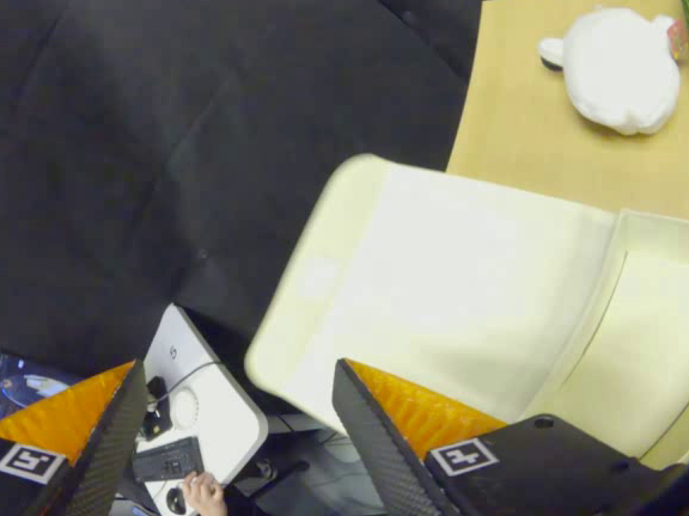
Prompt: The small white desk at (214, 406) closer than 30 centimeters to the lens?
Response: No

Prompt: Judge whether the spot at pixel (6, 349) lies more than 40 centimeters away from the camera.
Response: Yes

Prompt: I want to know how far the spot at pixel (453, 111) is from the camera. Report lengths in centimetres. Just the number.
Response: 95.3

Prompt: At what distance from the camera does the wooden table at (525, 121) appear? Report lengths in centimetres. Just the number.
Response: 47.0

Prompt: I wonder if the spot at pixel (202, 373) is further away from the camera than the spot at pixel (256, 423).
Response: Yes

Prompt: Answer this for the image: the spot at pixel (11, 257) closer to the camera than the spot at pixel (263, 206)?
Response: Yes

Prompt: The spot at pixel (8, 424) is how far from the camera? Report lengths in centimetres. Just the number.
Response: 6.6

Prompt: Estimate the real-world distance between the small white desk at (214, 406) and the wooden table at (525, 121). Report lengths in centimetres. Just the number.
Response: 85.8

